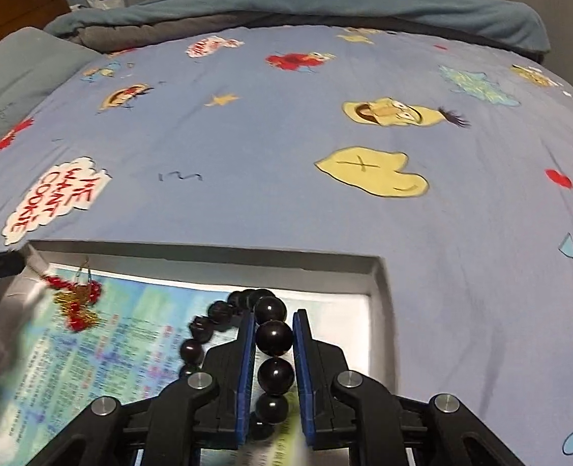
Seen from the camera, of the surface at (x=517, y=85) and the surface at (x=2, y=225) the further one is the surface at (x=517, y=85).
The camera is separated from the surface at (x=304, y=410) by 0.072 metres.
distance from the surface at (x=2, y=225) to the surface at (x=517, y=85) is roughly 0.891 metres
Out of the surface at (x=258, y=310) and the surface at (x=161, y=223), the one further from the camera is the surface at (x=161, y=223).
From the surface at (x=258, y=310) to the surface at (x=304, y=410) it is 0.071 metres.
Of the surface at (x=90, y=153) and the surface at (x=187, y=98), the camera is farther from the surface at (x=187, y=98).
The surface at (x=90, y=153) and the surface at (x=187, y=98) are 0.175 metres apart.
